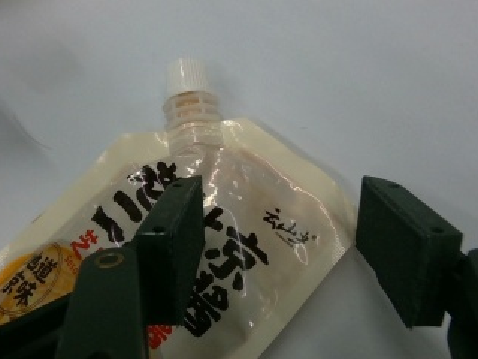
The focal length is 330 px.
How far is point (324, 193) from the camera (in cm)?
9.3
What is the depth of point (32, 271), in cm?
10.9
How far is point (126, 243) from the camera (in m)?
0.11
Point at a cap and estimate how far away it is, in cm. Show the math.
Location: (187, 71)
Edge pixels: (167, 78), (204, 74)
Size in the image = sqrt((204 - 167)**2 + (78 - 74)**2) = 37 px
Actual size ~ 1.7 cm
Depth = focal length * actual size / size in the image = 330 * 1.7 / 37 = 15.2 cm
